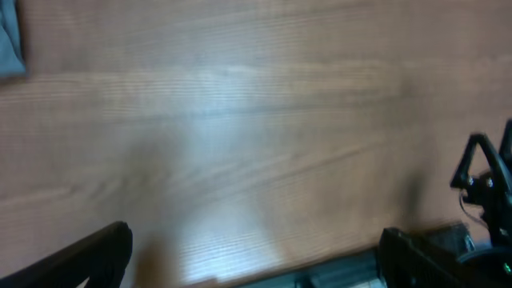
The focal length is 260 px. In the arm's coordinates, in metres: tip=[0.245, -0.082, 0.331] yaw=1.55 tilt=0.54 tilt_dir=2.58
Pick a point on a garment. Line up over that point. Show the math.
Garment: pixel (14, 59)
Where the gripper would land: (194, 164)
Error right in the picture ≈ -0.212 m
Error up in the picture ≈ 0.131 m
Picture right, in the arm's axes = (cos(yaw), sin(yaw)) = (cos(1.55), sin(1.55)) = (0.021, 1.000)
Picture up, in the arm's axes = (-sin(yaw), cos(yaw)) = (-1.000, 0.021)
Move = error right * picture right + error up * picture up = -0.212 * (0.021, 1.000) + 0.131 * (-1.000, 0.021) = (-0.135, -0.209) m
New position = tip + move = (0.245, -0.082) + (-0.135, -0.209) = (0.110, -0.291) m
Distance to move = sqrt((-0.135)^2 + (-0.209)^2) = 0.249 m
Lined up before moving (within 0.02 m)? 0.249 >= 0.02, so no
